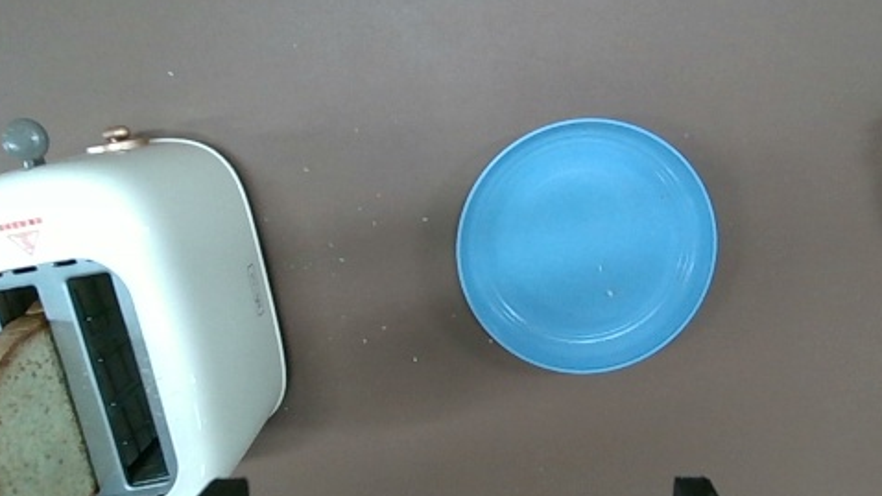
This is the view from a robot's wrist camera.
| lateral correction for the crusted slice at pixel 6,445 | Left: 0.238 m. |
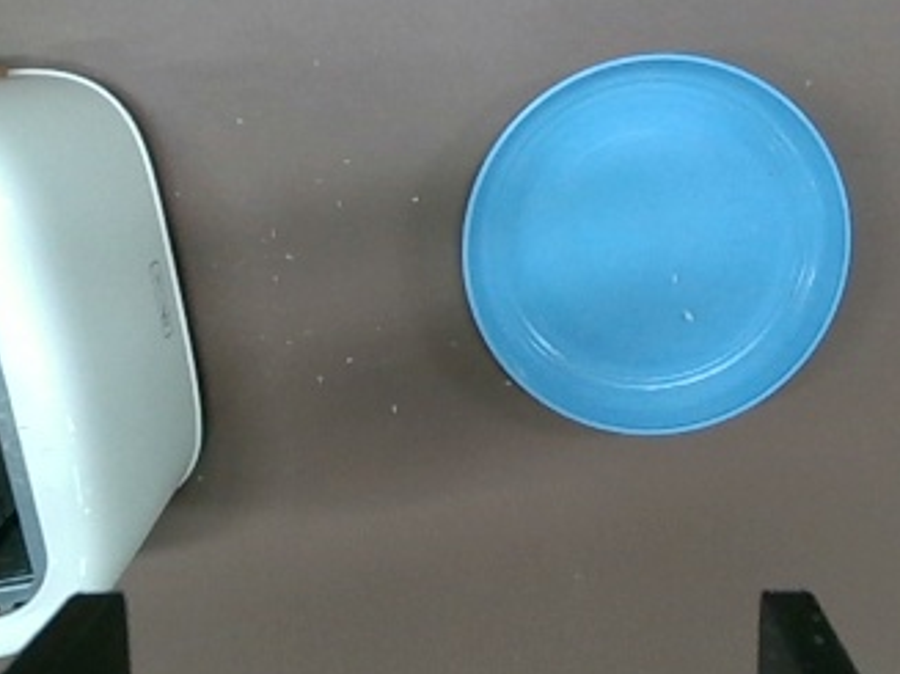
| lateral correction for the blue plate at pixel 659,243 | Right: 0.084 m. |
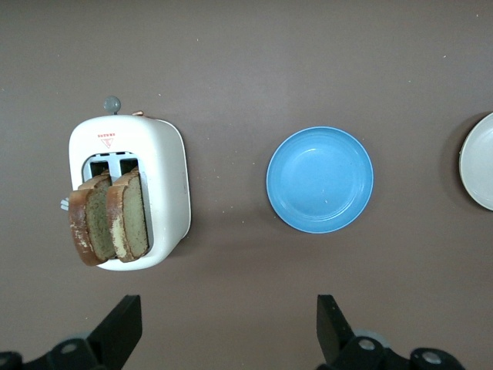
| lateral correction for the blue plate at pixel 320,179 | Right: 0.144 m. |
